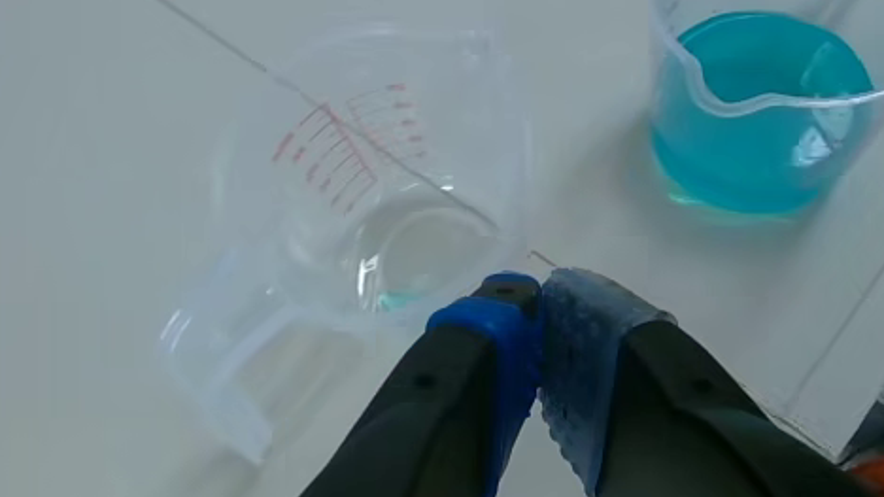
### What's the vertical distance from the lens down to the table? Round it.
Roughly 0.27 m

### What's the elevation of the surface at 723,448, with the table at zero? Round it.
Roughly 0.18 m

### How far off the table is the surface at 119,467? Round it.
Roughly 0.00 m

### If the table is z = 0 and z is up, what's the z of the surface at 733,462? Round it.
Roughly 0.19 m

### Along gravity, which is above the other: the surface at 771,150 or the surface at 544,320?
The surface at 544,320

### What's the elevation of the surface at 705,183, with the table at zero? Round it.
Roughly 0.02 m

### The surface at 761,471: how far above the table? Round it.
Roughly 0.19 m

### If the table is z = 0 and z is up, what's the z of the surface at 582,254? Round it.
Roughly 0.00 m

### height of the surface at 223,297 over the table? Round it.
Roughly 0.08 m

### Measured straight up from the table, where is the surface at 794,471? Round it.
Roughly 0.19 m

